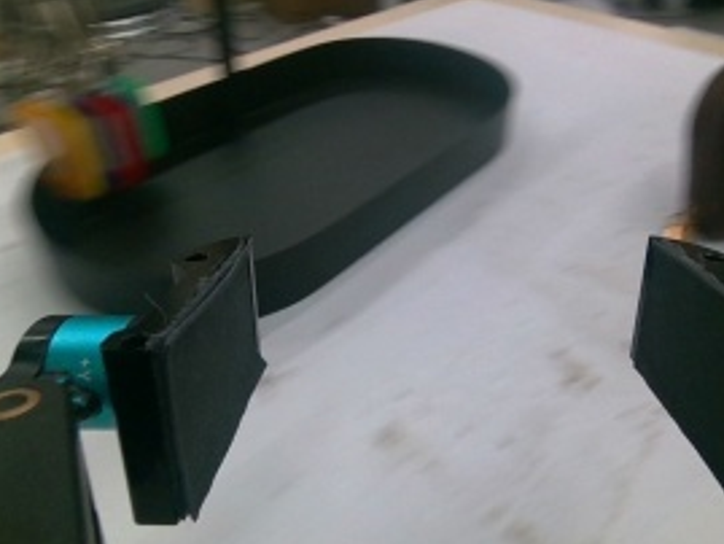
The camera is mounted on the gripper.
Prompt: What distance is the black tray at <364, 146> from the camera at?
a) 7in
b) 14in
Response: b)

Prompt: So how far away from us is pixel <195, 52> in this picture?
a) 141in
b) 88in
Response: b)

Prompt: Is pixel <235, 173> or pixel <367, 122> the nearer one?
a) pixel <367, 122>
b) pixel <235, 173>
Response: b)

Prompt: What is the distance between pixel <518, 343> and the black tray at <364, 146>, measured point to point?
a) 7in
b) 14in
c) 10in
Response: a)

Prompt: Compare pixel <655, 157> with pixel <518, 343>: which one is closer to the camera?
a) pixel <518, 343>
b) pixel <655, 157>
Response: a)

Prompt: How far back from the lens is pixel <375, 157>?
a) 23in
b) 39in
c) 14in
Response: c)

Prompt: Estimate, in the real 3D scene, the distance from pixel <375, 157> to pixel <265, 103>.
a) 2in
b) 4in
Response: b)

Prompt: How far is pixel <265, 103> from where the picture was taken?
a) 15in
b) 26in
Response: a)

